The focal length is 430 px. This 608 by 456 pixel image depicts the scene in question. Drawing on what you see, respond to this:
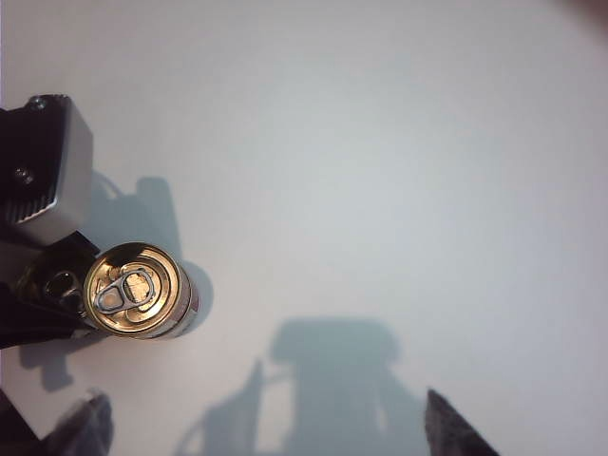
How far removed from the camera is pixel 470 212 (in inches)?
14.32

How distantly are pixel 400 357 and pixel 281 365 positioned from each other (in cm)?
8.9

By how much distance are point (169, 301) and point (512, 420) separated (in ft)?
0.85

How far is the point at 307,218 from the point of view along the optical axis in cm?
34.9

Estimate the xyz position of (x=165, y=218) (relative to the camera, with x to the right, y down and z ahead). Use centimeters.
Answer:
(-11.2, -0.7, 33.8)

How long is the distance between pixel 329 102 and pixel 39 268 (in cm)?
25.7

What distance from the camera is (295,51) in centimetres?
39.5

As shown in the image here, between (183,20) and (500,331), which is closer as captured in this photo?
(500,331)

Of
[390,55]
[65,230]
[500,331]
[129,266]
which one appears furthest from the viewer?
[390,55]

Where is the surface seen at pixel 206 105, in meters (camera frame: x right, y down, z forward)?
(-0.088, -0.103, 0.370)

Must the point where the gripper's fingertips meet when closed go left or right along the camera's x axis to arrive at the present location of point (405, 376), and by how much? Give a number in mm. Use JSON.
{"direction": "right", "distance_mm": 79}

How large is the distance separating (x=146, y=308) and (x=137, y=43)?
255 mm

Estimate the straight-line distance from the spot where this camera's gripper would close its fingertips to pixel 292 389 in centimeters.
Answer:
22.8

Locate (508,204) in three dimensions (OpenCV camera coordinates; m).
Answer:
(0.169, -0.019, 0.369)

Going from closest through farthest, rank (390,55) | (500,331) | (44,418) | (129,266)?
(129,266) → (44,418) → (500,331) → (390,55)

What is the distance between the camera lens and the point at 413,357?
32.4 cm

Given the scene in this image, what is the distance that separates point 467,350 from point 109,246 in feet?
0.93

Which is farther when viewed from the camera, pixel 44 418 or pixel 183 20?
pixel 183 20

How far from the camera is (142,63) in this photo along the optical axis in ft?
1.24

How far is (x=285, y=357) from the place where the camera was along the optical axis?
1.034 ft

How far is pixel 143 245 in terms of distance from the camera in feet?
0.84

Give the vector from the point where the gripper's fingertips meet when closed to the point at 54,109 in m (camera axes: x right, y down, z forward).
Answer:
(-0.101, -0.088, 0.092)

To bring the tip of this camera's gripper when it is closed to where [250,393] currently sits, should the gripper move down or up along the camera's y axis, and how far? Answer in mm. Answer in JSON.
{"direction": "down", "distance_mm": 81}

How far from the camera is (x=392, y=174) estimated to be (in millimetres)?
367

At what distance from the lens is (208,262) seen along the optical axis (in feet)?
1.08

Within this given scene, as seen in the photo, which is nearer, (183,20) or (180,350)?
(180,350)

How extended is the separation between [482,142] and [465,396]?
0.21 m
